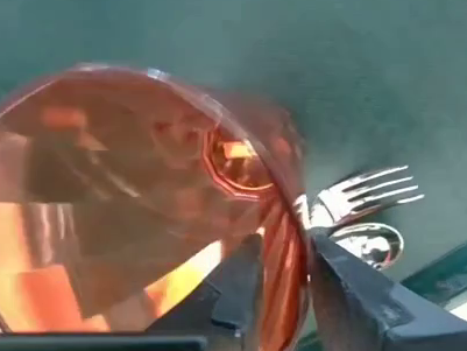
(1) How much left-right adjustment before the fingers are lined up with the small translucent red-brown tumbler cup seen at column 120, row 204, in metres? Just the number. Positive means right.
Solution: -0.064
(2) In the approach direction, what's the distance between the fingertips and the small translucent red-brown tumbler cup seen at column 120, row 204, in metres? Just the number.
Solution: 0.043
